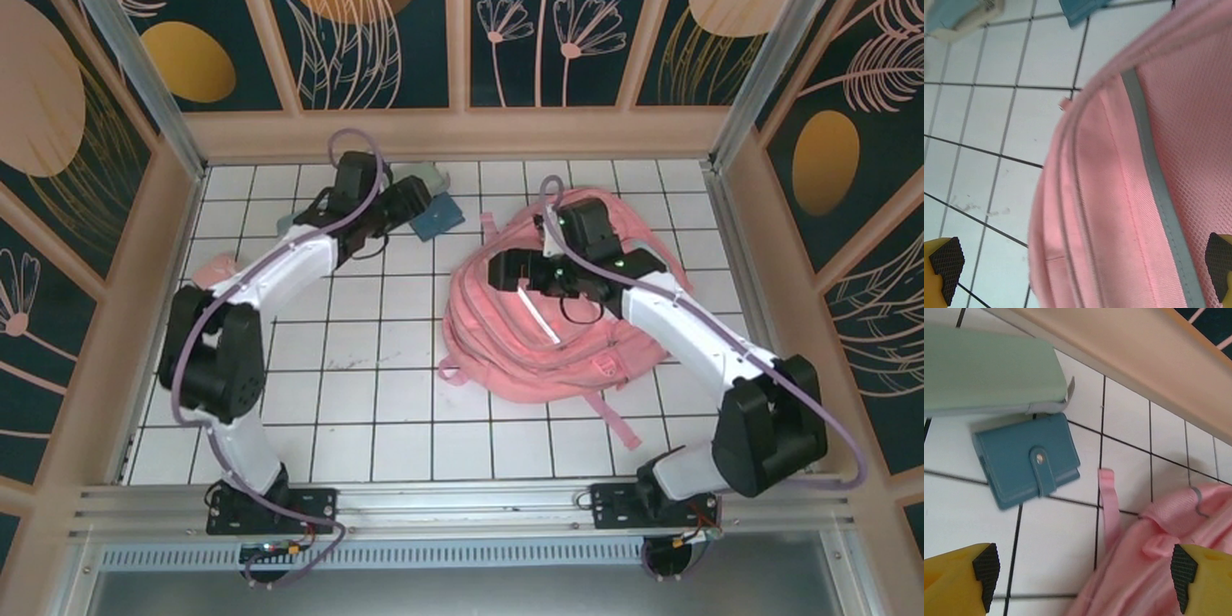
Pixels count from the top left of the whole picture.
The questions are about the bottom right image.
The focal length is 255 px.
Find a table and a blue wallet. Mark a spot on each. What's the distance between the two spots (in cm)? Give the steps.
Table: pixel (1056, 545), depth ≈ 27.2 cm
Blue wallet: pixel (1026, 468), depth ≈ 25.6 cm
Offset in the image plane ≈ 8.7 cm
Depth offset = 27.2 - 25.6 = 1.6 cm
Total distance = √(offset in the image plane² + depth offset²) = √(8.7² + 1.6²) = 8.8 cm
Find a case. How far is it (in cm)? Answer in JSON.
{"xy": [967, 368], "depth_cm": 21.8}
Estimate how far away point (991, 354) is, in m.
0.23
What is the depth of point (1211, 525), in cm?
31.4
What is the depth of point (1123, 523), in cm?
33.3
